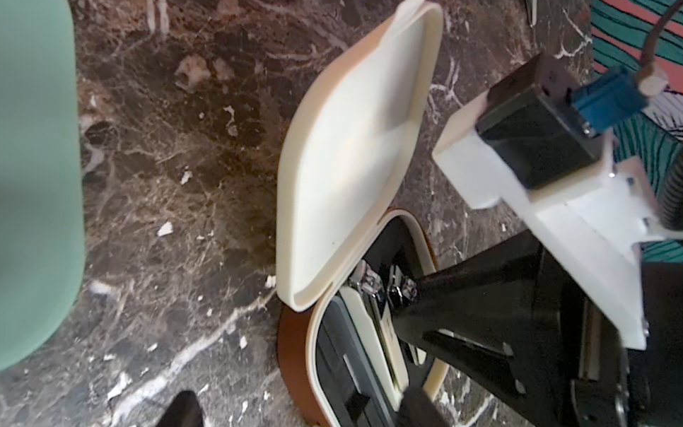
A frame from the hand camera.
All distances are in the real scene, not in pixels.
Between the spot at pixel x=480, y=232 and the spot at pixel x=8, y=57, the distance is 33.6 cm.
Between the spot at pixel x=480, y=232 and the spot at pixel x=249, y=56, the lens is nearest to the spot at pixel x=249, y=56.
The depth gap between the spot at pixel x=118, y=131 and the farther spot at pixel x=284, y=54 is 6.0 cm.
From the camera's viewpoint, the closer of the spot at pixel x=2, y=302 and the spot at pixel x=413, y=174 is the spot at pixel x=2, y=302.
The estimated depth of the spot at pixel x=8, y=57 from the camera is 11.0 cm.
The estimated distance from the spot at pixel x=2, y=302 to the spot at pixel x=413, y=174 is 23.8 cm.
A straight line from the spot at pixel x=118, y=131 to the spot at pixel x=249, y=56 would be 7.0 cm long.
